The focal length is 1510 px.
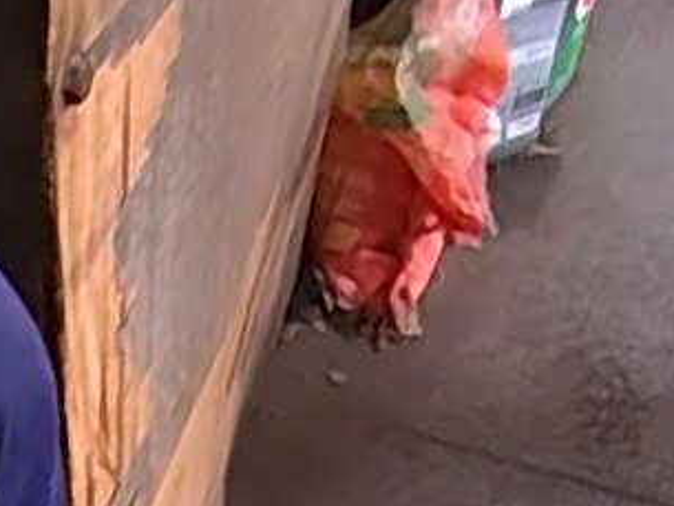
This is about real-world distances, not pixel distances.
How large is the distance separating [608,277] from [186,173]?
0.67 m

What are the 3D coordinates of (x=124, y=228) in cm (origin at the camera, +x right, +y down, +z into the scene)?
(-6.1, -0.7, 43.0)

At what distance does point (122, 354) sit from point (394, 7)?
2.286ft

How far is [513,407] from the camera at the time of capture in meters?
1.00

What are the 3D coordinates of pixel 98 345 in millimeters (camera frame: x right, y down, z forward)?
(-68, 27, 426)

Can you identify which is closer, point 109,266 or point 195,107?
point 109,266

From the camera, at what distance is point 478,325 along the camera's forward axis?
106.5 centimetres

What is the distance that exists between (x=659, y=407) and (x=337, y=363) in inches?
8.35

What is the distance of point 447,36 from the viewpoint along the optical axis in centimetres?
107.7

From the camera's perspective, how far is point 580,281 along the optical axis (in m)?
1.11

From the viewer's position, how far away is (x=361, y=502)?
904 millimetres

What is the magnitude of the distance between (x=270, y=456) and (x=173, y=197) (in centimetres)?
46.3

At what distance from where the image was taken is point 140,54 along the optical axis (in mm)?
409

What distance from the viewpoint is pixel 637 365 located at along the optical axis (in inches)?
41.43

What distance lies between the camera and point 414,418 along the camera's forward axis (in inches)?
38.10

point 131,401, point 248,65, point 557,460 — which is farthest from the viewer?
point 557,460

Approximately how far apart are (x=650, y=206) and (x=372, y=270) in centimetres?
27.9

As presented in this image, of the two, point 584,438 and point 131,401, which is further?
point 584,438

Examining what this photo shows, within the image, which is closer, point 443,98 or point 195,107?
point 195,107

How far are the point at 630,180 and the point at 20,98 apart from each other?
0.94m

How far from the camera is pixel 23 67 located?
1.143 ft

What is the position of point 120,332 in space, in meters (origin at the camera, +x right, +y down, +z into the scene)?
(-0.065, 0.024, 0.449)

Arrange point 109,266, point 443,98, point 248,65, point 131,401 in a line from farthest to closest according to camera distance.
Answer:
1. point 443,98
2. point 248,65
3. point 131,401
4. point 109,266
